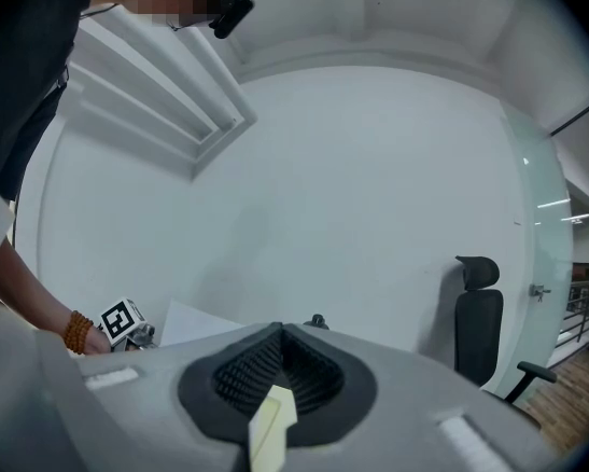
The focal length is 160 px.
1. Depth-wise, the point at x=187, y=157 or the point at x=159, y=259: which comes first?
point at x=159, y=259
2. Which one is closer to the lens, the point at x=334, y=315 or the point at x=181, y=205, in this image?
point at x=334, y=315
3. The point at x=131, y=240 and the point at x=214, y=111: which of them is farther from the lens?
point at x=214, y=111
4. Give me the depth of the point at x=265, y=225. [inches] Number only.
37.9
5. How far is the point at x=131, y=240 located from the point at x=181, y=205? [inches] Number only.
18.4
